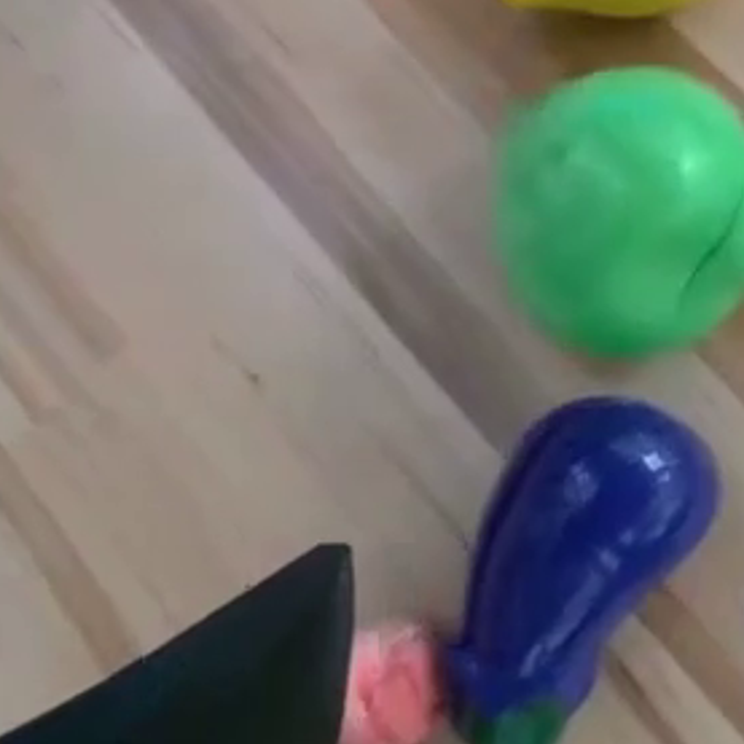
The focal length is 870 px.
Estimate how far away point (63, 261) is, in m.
0.207
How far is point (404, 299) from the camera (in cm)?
19.0
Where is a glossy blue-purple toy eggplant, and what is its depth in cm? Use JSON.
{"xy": [600, 517], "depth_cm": 15.1}
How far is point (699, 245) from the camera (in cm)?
14.1
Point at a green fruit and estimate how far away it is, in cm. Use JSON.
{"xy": [635, 197], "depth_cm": 13.9}
